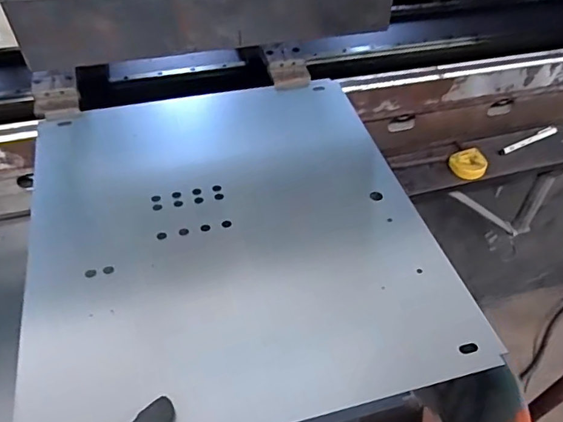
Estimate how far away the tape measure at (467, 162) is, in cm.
88.9
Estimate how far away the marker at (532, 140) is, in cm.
95.0
